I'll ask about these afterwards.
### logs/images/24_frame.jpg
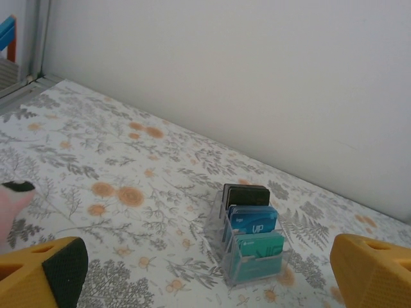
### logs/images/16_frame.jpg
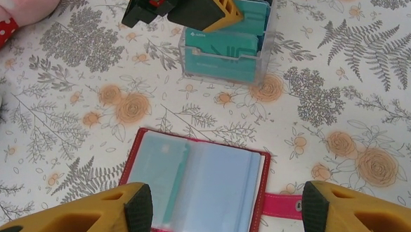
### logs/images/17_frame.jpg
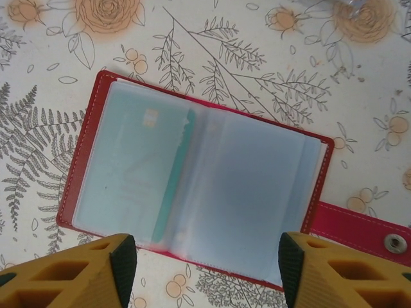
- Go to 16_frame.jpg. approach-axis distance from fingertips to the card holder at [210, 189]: 14.7 cm
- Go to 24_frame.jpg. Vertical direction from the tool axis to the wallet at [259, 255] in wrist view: Down
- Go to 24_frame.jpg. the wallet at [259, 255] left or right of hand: Right
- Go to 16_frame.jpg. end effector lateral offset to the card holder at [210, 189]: 1.6 cm to the left
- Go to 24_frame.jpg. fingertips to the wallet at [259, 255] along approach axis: 18.8 cm
